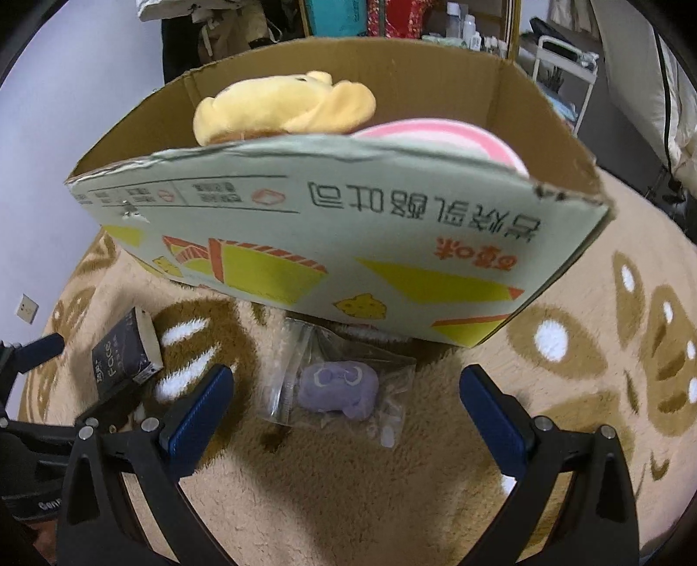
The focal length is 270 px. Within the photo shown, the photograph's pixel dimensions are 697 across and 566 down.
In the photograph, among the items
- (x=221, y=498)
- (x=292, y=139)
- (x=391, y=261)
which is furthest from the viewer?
(x=221, y=498)

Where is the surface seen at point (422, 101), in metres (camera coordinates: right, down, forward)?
(0.050, -0.123, 0.147)

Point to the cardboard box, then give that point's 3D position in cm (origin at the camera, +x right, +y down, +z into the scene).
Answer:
(348,235), at (0.0, -1.3, 7.3)

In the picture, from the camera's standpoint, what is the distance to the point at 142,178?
0.065 metres

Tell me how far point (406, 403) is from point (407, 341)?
1.32 inches

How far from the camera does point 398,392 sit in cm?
12.9

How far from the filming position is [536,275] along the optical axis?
67 mm

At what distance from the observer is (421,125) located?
0.078 m

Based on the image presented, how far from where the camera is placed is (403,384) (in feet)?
0.429

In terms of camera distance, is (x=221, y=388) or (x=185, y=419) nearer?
(x=185, y=419)

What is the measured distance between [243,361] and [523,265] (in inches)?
5.76

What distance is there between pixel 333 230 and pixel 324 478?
0.391ft

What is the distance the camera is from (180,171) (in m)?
0.060

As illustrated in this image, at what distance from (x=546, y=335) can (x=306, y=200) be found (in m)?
0.160

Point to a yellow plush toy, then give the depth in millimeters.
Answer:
[283, 109], 115 millimeters

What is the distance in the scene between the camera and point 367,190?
5.7 cm

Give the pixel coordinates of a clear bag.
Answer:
[337, 386]

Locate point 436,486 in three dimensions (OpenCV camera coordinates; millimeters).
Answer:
(45, 102, 101)

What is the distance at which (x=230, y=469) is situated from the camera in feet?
0.371

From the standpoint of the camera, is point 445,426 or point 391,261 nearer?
point 391,261
